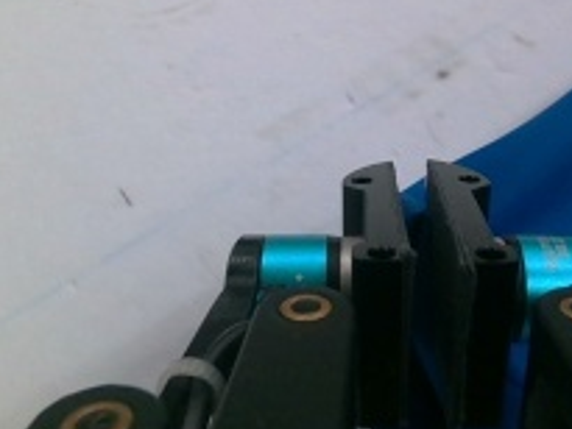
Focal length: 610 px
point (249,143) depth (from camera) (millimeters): 160
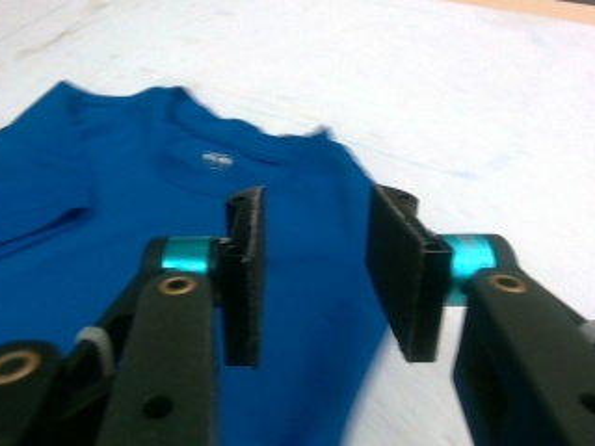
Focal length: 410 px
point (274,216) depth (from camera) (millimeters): 218
